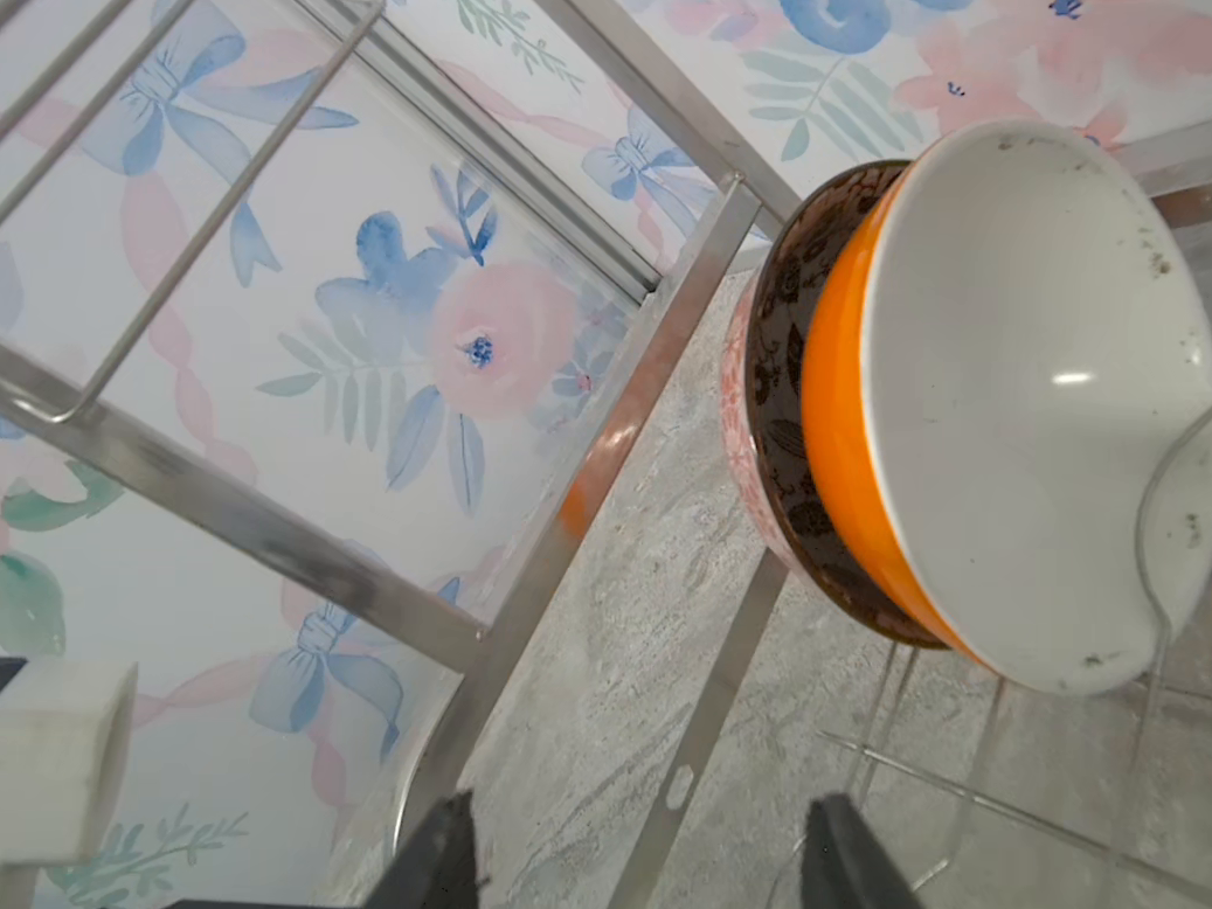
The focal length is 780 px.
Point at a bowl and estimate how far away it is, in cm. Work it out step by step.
Position in the image: (1015, 368)
Edges: (944, 640), (1072, 132)
Apparent size = √((1072 - 944)² + (640 - 132)²) = 524 px
Real size ≈ 11.9 cm
Depth = focal length × real size / apparent size = 780 × 11.9 / 524 = 17.7 cm
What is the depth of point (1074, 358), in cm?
19.9
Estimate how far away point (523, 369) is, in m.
0.71
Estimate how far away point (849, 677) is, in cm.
30.1
